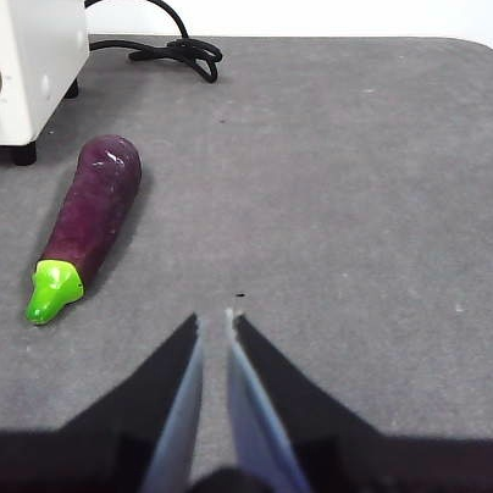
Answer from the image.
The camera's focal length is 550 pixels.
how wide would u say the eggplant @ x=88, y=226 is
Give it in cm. 3.4 cm
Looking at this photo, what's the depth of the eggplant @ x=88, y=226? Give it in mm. 314 mm
